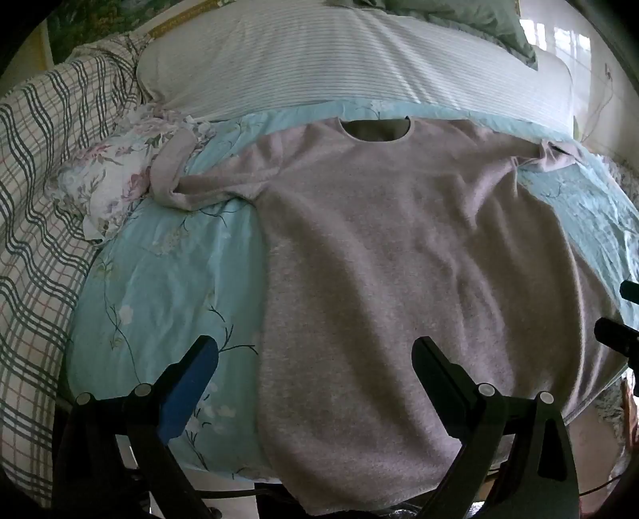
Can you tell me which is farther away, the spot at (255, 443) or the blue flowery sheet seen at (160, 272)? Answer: The blue flowery sheet seen at (160, 272)
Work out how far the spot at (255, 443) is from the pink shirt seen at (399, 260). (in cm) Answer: 22.0 centimeters
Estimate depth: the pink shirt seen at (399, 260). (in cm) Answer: 24.7 centimeters
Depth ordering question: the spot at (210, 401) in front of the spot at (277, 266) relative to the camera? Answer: Yes
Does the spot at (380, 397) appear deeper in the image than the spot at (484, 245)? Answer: No
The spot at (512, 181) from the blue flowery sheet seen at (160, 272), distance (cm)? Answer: 55.2 centimeters
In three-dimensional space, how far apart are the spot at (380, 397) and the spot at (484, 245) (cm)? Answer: 21.3 centimeters
